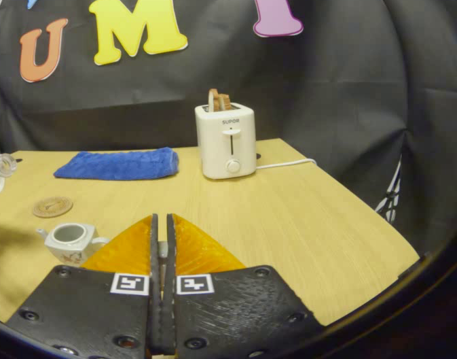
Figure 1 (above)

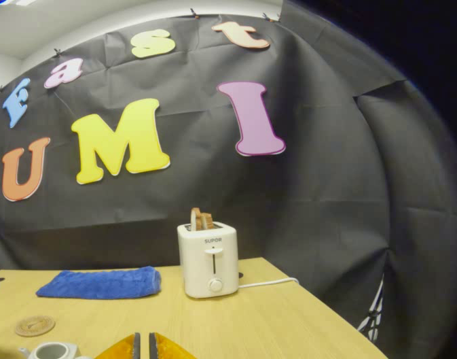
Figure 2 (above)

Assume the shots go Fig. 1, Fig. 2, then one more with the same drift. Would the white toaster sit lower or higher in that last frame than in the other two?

lower

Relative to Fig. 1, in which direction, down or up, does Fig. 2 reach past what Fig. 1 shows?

up

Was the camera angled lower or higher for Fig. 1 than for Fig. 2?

lower

